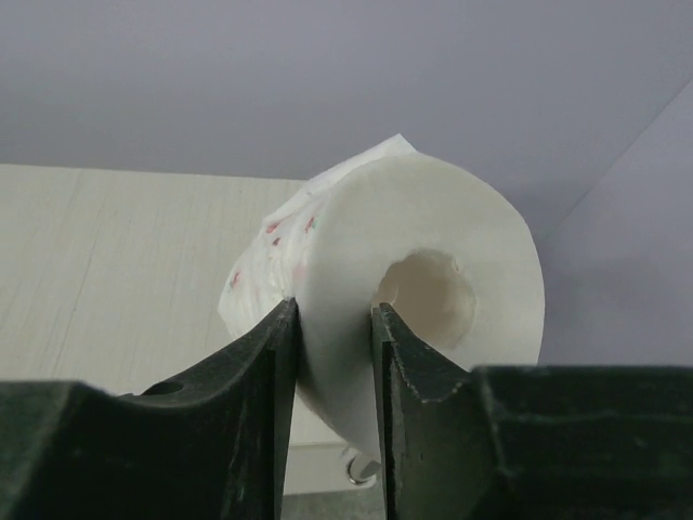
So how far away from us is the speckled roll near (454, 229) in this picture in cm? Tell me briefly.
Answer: I'd estimate 15.7 cm.
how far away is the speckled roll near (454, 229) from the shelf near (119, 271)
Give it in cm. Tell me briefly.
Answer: I'd say 22.0 cm.
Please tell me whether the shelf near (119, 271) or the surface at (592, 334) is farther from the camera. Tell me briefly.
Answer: The surface at (592, 334) is deeper.
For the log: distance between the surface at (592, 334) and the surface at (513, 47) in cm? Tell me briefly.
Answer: Approximately 33.0 cm.
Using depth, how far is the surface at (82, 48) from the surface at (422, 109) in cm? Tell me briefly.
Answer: They're about 26.0 cm apart.
